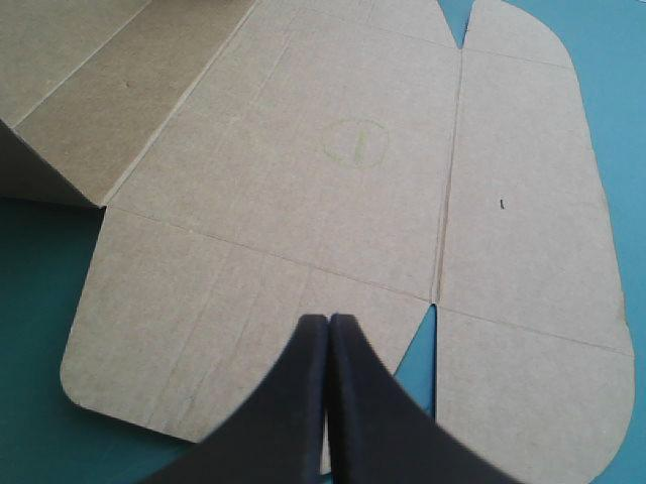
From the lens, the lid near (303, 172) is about 31.3 cm away.
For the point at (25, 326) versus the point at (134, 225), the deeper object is the point at (134, 225).
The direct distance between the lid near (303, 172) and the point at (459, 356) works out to 14.3 cm.
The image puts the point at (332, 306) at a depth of 25.1 cm.
